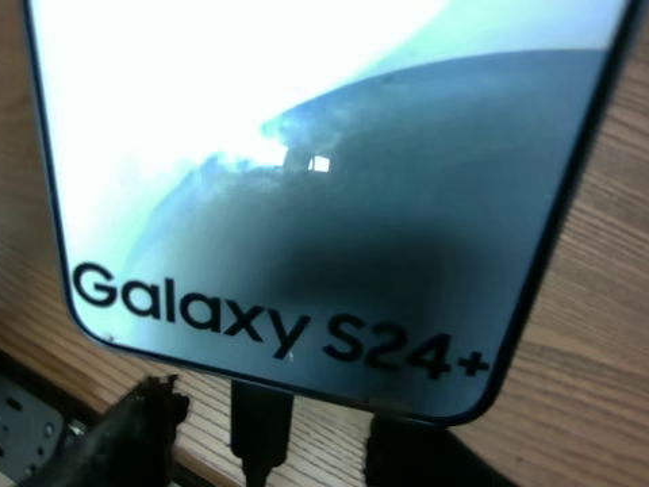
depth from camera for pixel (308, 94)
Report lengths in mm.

The camera is 54 mm from pixel (308, 94).

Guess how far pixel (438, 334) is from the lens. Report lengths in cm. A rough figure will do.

About 6 cm from the camera.

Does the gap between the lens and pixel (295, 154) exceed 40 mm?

yes

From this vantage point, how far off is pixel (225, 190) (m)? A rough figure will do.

Roughly 0.06 m.

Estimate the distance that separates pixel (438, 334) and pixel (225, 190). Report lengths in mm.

Roughly 37 mm in a straight line.

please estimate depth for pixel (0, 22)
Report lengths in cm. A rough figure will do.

The depth is 33 cm.

